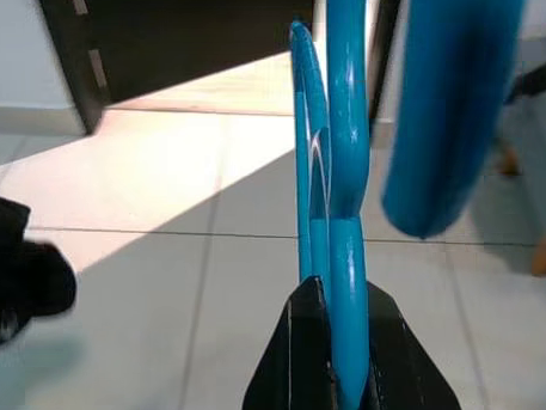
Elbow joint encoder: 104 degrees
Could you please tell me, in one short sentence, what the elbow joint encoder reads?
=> The elbow joint encoder reads 104 degrees.
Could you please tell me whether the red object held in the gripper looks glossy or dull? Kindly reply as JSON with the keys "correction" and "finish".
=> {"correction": "The object held in the gripper is blue, not red.", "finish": "glossy"}
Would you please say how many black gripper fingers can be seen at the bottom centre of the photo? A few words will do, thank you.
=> Two gripper fingers
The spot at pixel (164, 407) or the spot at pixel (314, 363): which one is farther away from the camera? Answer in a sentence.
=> The more distant is the spot at pixel (164, 407).
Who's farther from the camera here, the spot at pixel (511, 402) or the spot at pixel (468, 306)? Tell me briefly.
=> Probably the spot at pixel (468, 306).
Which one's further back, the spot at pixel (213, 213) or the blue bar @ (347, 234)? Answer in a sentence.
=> The spot at pixel (213, 213) is further.
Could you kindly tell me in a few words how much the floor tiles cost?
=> Can't tell from the photo
